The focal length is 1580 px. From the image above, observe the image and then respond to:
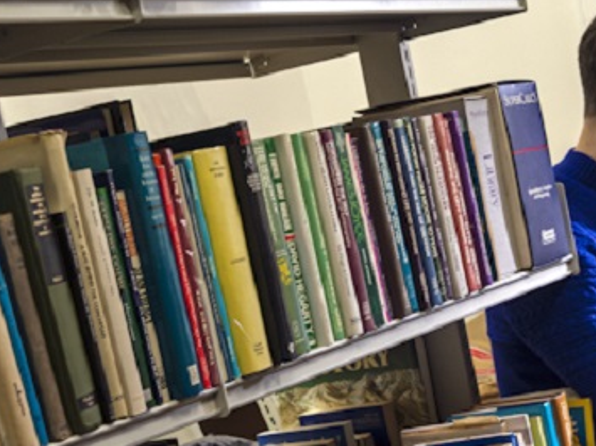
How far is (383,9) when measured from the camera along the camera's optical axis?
182 cm

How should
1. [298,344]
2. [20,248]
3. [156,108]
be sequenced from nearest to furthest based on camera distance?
1. [20,248]
2. [298,344]
3. [156,108]

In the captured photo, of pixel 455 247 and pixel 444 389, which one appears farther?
pixel 444 389

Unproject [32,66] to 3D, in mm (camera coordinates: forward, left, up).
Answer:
(1897, 309, 184)

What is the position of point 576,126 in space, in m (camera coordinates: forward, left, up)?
(4.62, -0.82, 0.29)

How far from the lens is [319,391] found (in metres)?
2.23

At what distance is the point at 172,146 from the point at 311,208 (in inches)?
6.5

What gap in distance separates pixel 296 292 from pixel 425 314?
231mm

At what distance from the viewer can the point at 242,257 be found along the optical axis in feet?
5.08

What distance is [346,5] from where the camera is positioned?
1762mm

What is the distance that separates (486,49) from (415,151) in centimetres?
301

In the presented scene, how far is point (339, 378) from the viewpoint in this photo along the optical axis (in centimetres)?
219

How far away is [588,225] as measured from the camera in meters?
2.13

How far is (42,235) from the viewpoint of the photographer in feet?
4.30

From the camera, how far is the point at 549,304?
201 cm

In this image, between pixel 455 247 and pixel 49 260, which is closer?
pixel 49 260

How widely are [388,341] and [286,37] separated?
1.64ft

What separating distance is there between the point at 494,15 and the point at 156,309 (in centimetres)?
89

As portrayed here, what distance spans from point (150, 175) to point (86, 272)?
13 cm

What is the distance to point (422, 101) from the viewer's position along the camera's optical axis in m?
1.95

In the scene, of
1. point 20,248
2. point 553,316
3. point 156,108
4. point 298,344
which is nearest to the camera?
point 20,248

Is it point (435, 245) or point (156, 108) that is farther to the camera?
point (156, 108)

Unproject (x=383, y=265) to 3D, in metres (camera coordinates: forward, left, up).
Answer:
(1.73, -0.09, -0.05)
